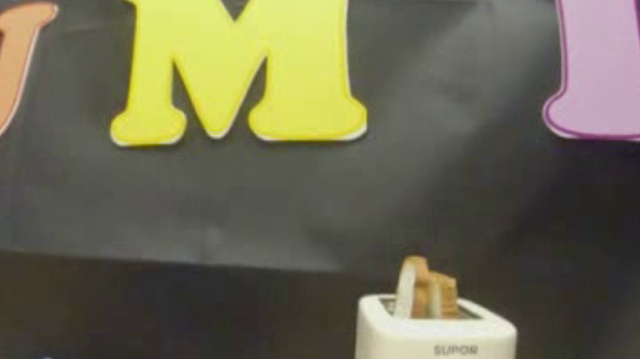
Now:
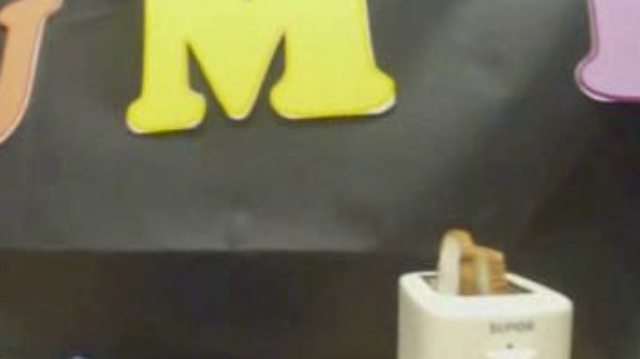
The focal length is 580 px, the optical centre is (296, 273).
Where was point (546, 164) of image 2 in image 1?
[508, 197]
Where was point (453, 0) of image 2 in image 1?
[430, 33]
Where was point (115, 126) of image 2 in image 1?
[99, 137]
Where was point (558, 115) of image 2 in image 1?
[524, 150]
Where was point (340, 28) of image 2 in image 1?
[319, 55]
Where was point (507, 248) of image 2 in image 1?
[461, 276]
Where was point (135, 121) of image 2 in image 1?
[118, 133]
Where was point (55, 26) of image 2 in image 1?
[49, 35]
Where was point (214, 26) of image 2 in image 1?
[200, 45]
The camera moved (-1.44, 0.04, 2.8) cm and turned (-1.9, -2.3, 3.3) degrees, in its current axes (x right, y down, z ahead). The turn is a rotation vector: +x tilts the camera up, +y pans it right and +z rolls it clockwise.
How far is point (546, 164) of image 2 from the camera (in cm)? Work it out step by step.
Match in image 1: (508, 197)
Lens distortion: too large to triangulate
Estimated depth ≈ 59.5 cm
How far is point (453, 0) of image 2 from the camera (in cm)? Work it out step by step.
Match in image 1: (430, 33)
Lens distortion: too large to triangulate
Estimated depth ≈ 59.9 cm
